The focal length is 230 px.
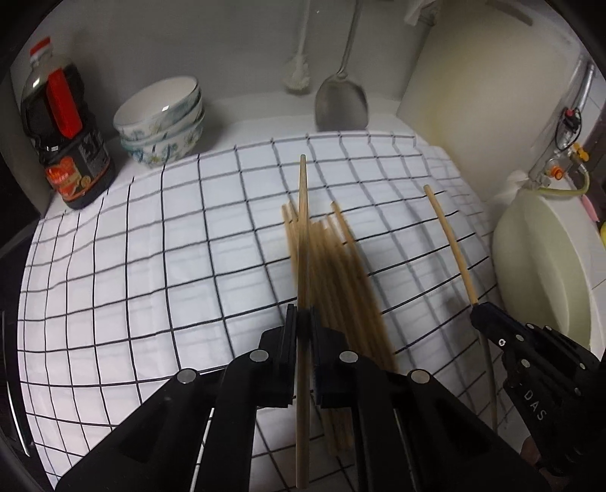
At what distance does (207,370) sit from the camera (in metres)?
0.155

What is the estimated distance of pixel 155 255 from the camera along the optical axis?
0.196 meters

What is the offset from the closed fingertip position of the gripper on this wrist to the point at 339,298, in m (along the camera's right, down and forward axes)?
(0.033, 0.006, 0.069)

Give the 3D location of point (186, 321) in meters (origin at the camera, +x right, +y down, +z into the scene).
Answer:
(-0.097, 0.058, 0.171)

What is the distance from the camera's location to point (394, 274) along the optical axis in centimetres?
22.1

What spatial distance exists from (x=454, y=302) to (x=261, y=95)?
1.322 feet

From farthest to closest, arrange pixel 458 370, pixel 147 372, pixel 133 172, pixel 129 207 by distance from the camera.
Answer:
pixel 133 172, pixel 129 207, pixel 458 370, pixel 147 372

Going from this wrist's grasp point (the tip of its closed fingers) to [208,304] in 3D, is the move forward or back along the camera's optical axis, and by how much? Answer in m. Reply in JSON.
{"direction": "forward", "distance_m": 0.052}

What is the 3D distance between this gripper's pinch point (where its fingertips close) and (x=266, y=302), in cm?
6.8

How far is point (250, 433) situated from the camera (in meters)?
0.043

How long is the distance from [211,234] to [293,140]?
6.27 inches

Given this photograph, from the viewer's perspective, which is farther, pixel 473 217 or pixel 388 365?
pixel 473 217

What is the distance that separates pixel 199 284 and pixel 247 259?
0.163 ft

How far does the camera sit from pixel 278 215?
9.39 inches

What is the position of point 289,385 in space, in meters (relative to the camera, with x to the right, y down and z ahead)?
(-0.004, 0.042, 0.064)

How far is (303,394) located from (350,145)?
30.0 cm

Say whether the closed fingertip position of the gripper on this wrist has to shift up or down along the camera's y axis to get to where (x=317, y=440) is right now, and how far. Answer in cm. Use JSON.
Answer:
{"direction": "down", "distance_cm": 11.1}

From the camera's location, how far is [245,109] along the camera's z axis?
322mm

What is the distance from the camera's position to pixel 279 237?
225 mm

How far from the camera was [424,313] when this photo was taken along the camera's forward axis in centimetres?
20.2

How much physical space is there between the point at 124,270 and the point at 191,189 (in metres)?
0.115

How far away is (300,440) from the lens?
0.307ft

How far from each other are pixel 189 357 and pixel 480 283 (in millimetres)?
323

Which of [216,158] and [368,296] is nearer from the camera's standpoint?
[368,296]

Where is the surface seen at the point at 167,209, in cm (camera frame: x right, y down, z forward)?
(-14.7, -4.7, 22.0)

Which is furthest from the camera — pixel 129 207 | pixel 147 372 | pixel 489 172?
pixel 489 172

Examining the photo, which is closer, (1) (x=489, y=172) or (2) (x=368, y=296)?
(2) (x=368, y=296)
